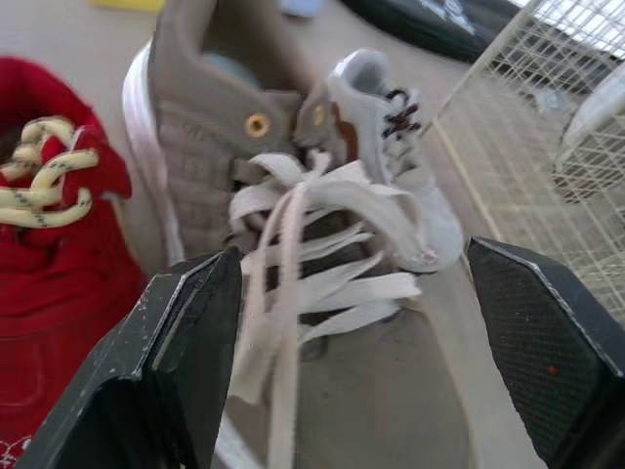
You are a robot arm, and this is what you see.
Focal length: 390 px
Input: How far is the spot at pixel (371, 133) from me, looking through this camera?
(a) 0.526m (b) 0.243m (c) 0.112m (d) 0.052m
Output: b
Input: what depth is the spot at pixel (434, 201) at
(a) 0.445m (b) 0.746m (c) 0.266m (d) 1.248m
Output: c
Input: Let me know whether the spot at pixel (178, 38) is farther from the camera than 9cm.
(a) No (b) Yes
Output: b
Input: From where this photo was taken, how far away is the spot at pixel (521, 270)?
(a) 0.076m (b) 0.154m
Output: a
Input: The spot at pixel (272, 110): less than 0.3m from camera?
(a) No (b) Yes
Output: b
